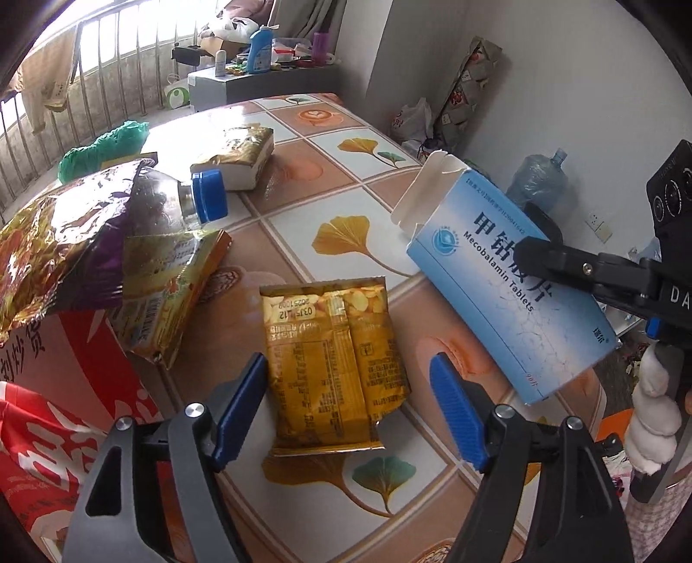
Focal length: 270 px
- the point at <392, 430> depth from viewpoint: 11.9 cm.
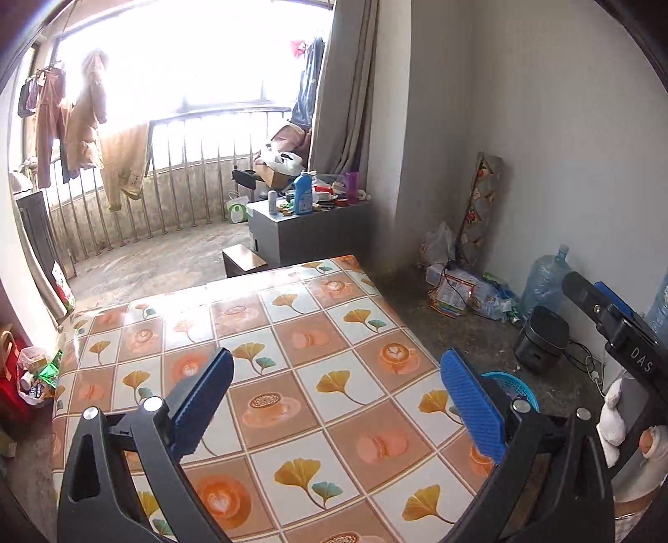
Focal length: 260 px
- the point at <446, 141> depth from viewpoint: 121.5 cm.
